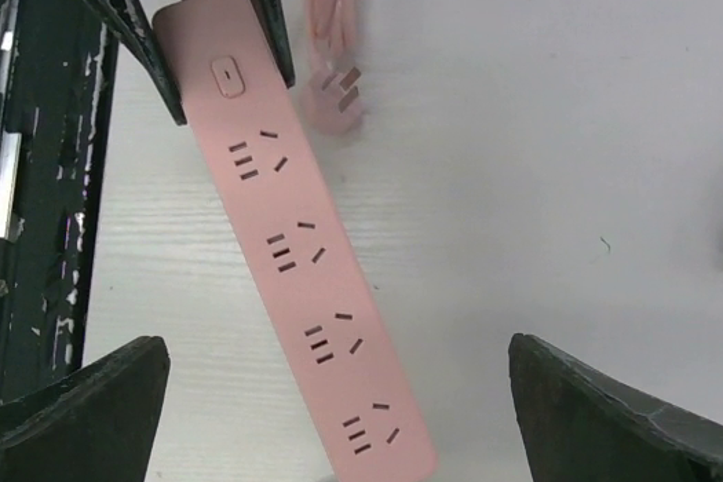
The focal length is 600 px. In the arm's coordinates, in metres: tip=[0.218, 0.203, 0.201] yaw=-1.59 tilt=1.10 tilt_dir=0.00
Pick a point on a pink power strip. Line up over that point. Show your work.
Pink power strip: pixel (236, 103)
Where the gripper would land: (344, 371)
Error right in the image: about -0.045 m
Error up in the image: about 0.110 m
Image right, in the arm's axes = (cos(yaw), sin(yaw)) = (cos(-1.59), sin(-1.59)) = (-0.019, -1.000)
Image up, in the arm's axes = (-sin(yaw), cos(yaw)) = (1.000, -0.019)
Move = error right * image right + error up * image up = -0.045 * (-0.019, -1.000) + 0.110 * (1.000, -0.019) = (0.111, 0.043) m
Goal = tip + move = (0.218, 0.203) + (0.111, 0.043) = (0.329, 0.246) m
Length of the move = sqrt(0.111^2 + 0.043^2) = 0.119 m
Lined up to begin with (within 0.02 m)? 0.119 >= 0.02, so no
